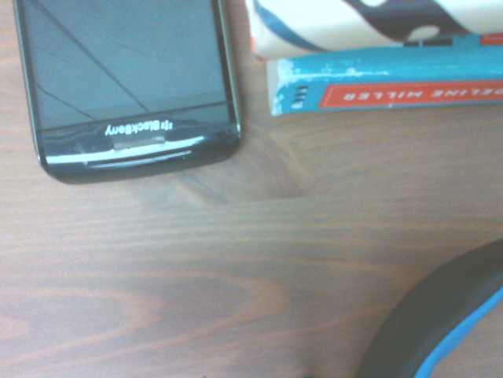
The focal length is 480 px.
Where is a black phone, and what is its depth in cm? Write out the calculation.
Location: (126, 78)
Edges: (27, 94), (233, 63)
Apparent span = sqrt((233 - 27)**2 + (94 - 63)**2) = 208 px
Real span ~ 5.9 cm
Depth = focal length * real span / apparent span = 480 * 5.9 / 208 = 13.6 cm
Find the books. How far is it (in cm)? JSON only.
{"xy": [377, 70], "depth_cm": 12.1}
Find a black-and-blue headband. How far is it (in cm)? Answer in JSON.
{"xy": [441, 323], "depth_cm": 12.3}
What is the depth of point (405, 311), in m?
0.139
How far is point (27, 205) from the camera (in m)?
0.148
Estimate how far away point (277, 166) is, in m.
0.151
